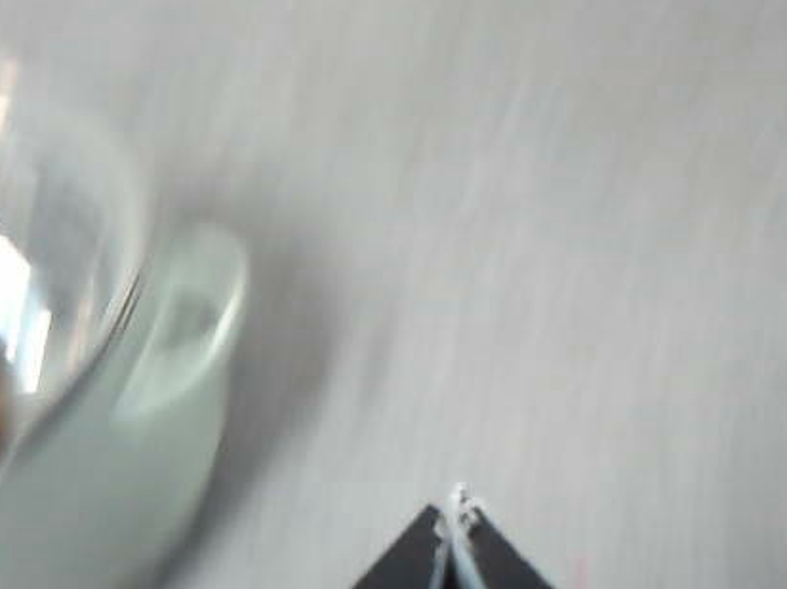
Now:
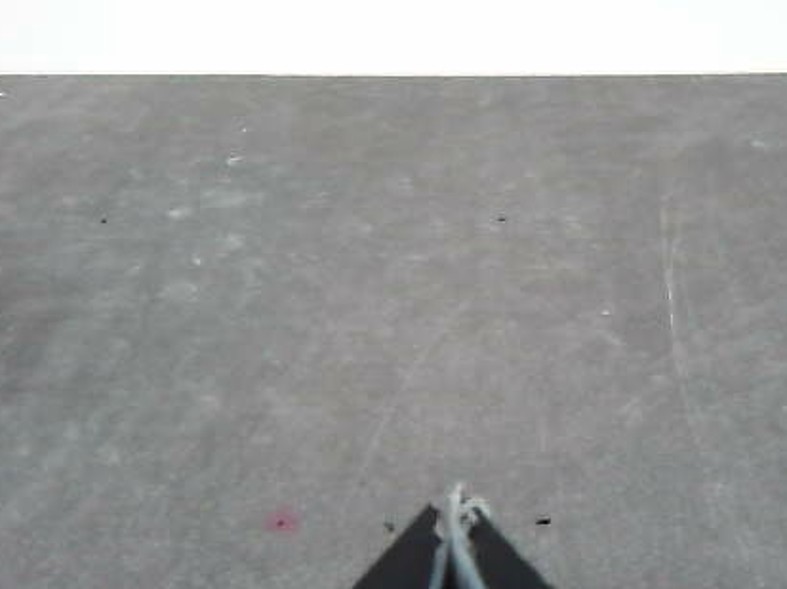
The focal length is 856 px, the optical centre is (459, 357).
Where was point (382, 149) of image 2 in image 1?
[665, 88]
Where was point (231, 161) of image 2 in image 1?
[521, 96]
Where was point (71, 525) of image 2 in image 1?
hidden
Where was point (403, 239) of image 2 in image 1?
[682, 234]
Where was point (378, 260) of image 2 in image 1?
[658, 263]
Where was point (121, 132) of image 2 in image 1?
[417, 41]
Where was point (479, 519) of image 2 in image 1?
on the gripper
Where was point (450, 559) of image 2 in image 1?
on the gripper
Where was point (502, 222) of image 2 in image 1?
[778, 218]
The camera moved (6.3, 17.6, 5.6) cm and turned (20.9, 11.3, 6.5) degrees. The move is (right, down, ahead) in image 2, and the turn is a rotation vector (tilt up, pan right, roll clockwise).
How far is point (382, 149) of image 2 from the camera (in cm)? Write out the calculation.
Same point in image 1: (665, 88)
Lens distortion: small
Without the rotation = (665, 88) rotated by (-20.9, -11.3, -6.5) degrees = (473, 401)
Shift in y = 401 - 149 = 252 px
Pixels from centre = 401 - 357 = 44 px
Depth = (focal length * move down - pixels from centre * move ahead) / shift = (856 * 17.6 - 44 * 5.6) / 252 = (15065.6 - 246.4) / 252 = 14819.2 / 252 = 58.8 cm
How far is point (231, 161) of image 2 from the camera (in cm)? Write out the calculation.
Same point in image 1: (521, 96)
Lens distortion: small
Without the rotation = (521, 96) rotated by (-20.9, -11.3, -6.5) degrees = (339, 420)
Shift in y = 420 - 161 = 259 px
Pixels from centre = 420 - 357 = 63 px
Depth = (focal length * move down - pixels from centre * move ahead) / shift = (856 * 17.6 - 63 * 5.6) / 259 = (15065.6 - 352.8) / 259 = 14712.8 / 259 = 56.8 cm
